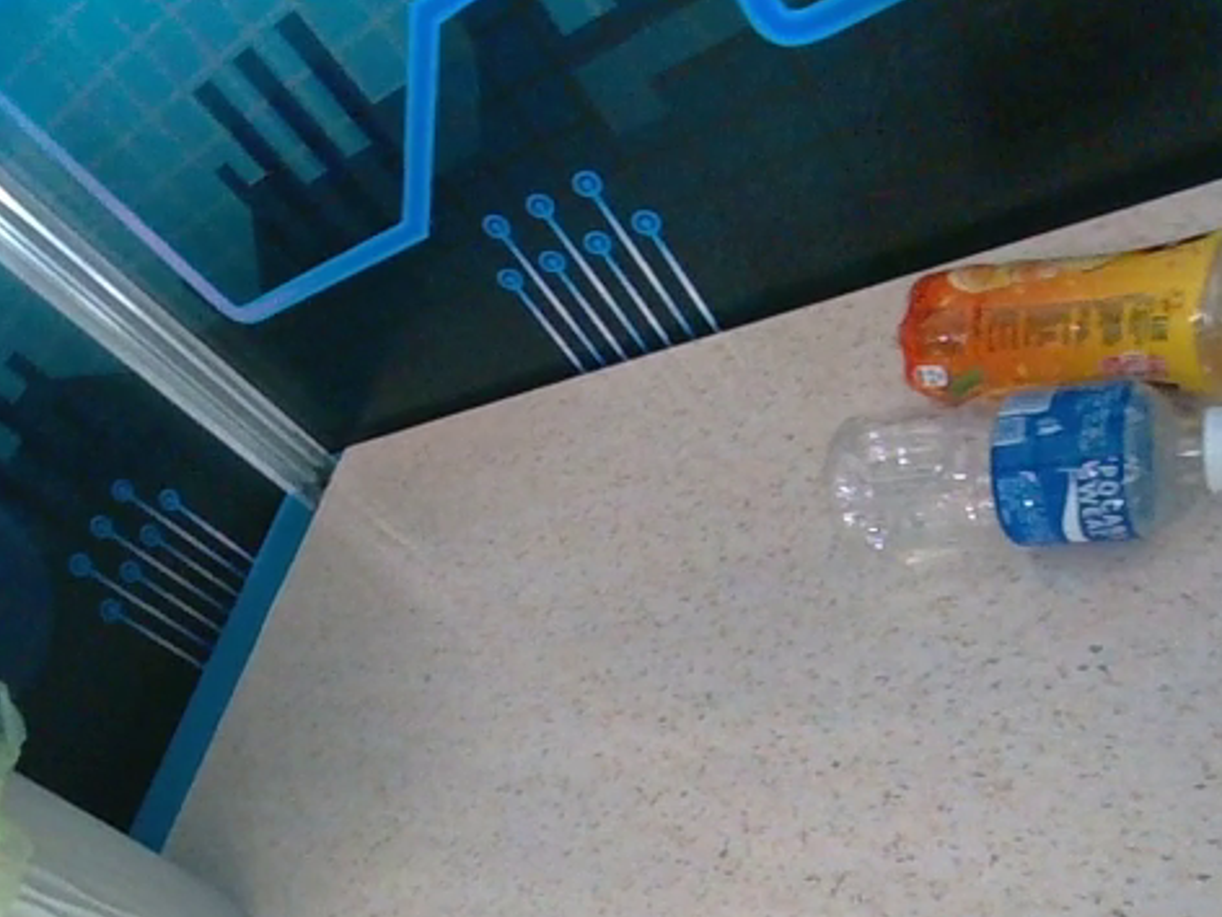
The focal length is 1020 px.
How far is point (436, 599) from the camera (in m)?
0.693
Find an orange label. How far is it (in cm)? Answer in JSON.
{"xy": [1060, 319], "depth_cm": 41.9}
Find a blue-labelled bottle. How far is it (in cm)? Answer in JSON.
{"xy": [1078, 462], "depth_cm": 37.6}
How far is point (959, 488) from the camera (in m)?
0.412
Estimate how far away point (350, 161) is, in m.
0.646
